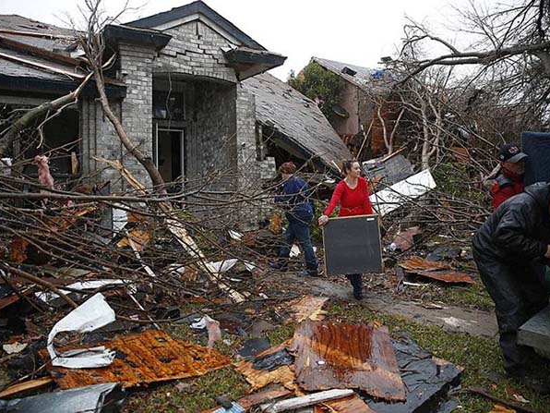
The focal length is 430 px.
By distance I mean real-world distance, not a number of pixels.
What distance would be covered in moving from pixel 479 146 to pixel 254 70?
5948 mm

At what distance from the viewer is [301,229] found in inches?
282

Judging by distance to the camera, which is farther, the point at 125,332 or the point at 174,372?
the point at 125,332

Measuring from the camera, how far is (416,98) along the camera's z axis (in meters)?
13.7

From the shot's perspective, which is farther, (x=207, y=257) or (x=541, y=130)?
(x=541, y=130)

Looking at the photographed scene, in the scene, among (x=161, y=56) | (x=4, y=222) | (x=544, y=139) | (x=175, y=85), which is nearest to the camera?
(x=4, y=222)

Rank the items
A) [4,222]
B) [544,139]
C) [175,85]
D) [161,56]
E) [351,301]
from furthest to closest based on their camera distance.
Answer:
[175,85], [161,56], [351,301], [544,139], [4,222]

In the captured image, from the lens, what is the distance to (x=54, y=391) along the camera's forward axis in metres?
3.40

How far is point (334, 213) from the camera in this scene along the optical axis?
30.7 ft

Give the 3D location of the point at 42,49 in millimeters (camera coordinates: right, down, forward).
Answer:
(-5478, -3703, 10105)

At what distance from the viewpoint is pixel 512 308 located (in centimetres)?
363

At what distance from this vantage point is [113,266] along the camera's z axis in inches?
130

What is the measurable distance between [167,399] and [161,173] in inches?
385

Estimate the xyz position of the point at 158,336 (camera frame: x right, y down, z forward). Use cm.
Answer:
(-124, 138, 454)

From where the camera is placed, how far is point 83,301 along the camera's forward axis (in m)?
4.93

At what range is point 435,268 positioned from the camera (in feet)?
25.1

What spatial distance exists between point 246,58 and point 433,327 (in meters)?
8.07

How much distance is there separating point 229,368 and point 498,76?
10474mm

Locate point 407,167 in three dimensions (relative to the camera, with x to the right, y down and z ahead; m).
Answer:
(3.92, -1.15, 12.75)

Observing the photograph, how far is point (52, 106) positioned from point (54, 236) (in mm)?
5431

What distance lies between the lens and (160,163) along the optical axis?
491 inches

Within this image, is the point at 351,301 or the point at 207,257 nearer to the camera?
the point at 207,257

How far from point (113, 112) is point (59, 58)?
6.46ft
